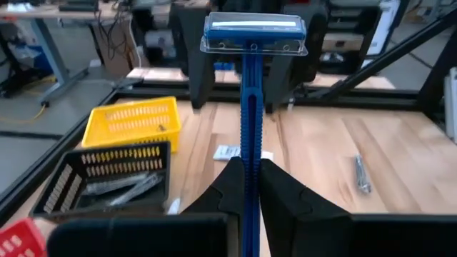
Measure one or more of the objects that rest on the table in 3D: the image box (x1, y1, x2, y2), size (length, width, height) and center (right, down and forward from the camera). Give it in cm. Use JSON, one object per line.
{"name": "black plastic basket", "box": [31, 142, 171, 222], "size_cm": [15.1, 11.4, 5.2], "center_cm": [-15.9, 8.1, 32.5]}

